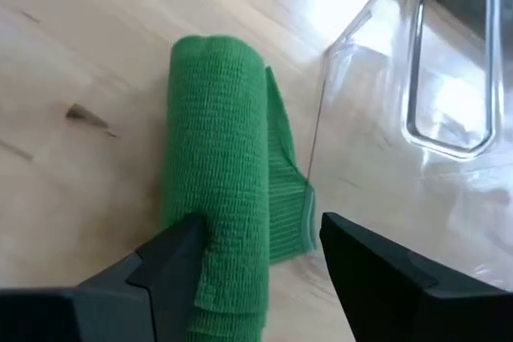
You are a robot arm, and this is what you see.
As viewed from the wrist camera, by how much is the green roll above or below the gripper's line (cm)? Answer in a sentence.
Answer:
I'd say 1.6 centimeters up.
State the lateral offset of the green roll with respect to the gripper tips. [cm] Answer in a sentence.
Answer:
It comes to 1.1 centimeters left.
The green roll is how far from the camera (cm)? Answer in a sentence.
Answer:
That's 10.7 centimeters.
